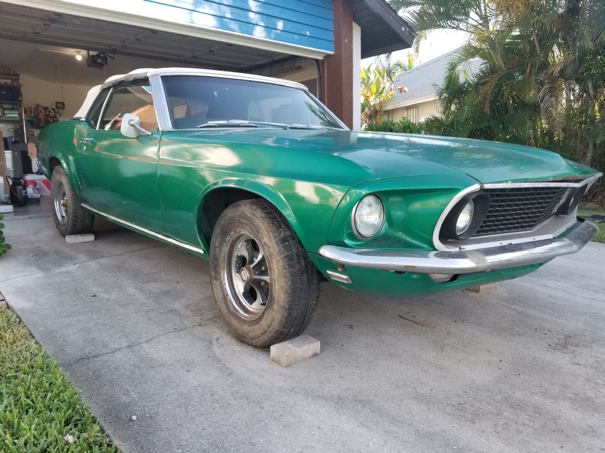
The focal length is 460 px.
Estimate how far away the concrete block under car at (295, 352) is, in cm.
239.1
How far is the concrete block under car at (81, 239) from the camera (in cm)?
485.5
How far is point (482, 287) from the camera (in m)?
3.492
